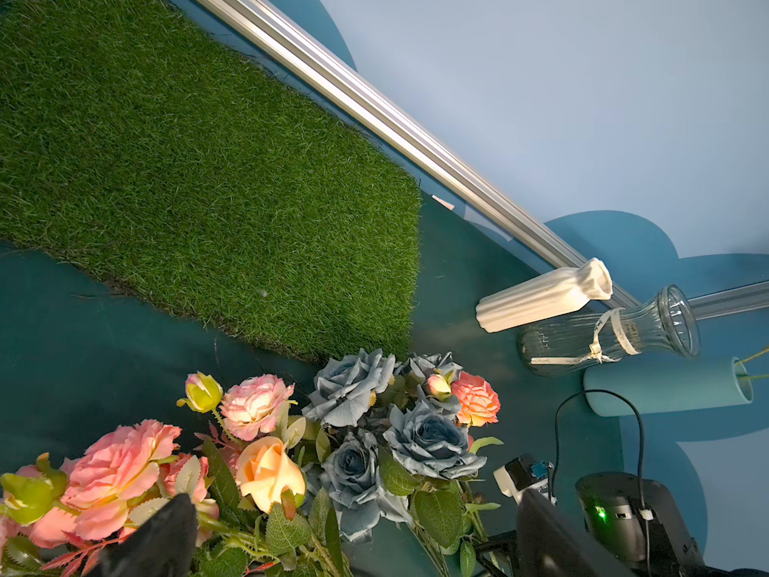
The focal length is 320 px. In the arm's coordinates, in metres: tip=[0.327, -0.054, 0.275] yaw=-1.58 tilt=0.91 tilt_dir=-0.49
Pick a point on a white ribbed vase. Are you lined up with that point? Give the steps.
White ribbed vase: pixel (559, 291)
Where the gripper would land, going straight down: (226, 449)
Error right in the image ~ 0.380 m
Error up in the image ~ 0.173 m
Image right, in the arm's axes = (cos(yaw), sin(yaw)) = (cos(-1.58), sin(-1.58)) = (-0.009, -1.000)
Image up, in the arm's axes = (-sin(yaw), cos(yaw)) = (1.000, -0.009)
Move = error right * image right + error up * image up = 0.380 * (-0.009, -1.000) + 0.173 * (1.000, -0.009) = (0.170, -0.382) m
Goal = tip + move = (0.327, -0.054) + (0.170, -0.382) = (0.497, -0.436) m
Distance to move = sqrt(0.170**2 + (-0.382)**2) = 0.418 m
Lined up (within 0.02 m)? 0.418 >= 0.02, so no
